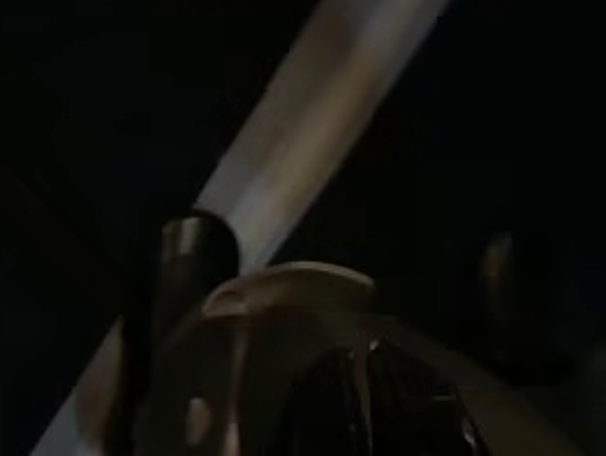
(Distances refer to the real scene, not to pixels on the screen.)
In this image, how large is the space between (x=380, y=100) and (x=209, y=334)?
408 millimetres

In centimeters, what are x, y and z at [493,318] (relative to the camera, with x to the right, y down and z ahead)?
(15.0, 7.2, 74.1)

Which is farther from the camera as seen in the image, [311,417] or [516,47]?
[516,47]

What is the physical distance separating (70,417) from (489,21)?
433 mm

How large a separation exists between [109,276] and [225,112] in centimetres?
14.7

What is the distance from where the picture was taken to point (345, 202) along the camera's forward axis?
711 millimetres

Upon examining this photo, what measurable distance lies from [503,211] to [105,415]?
345mm

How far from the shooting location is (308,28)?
68.7cm

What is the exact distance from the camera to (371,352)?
0.360 ft

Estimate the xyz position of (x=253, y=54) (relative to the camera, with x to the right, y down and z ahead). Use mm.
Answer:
(-37, -124, 682)

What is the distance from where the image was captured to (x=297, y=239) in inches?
27.88

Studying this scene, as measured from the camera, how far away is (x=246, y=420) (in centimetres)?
28.9

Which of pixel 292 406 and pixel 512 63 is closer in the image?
pixel 292 406

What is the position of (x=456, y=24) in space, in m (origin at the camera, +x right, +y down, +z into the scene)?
(0.114, -0.152, 0.710)

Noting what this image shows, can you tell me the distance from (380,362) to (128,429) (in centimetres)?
63.4

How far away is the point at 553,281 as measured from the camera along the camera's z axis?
0.751 meters

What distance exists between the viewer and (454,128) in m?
0.721

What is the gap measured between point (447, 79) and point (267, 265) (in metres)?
0.195

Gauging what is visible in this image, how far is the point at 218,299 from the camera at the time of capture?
1.075 feet

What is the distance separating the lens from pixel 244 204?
0.697 meters
